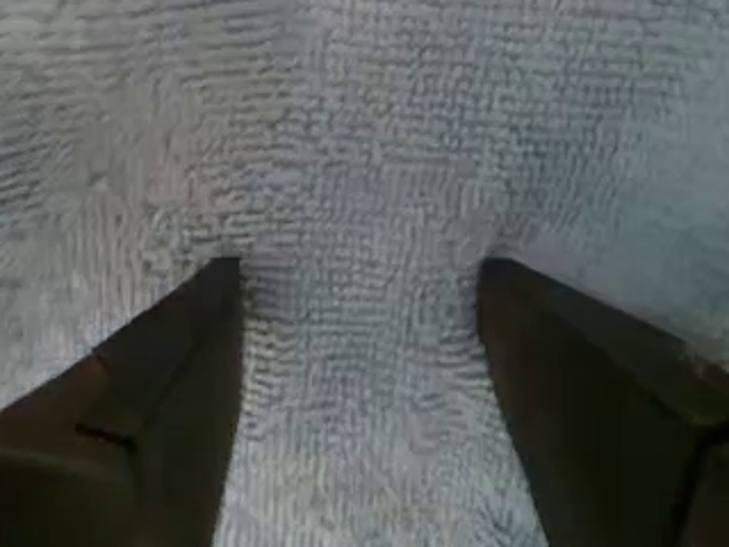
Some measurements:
In the wrist camera view, aligning the jaws with the cloth at pixel (44,28) takes a move of 4.3 centimeters to the left and 4.1 centimeters up.
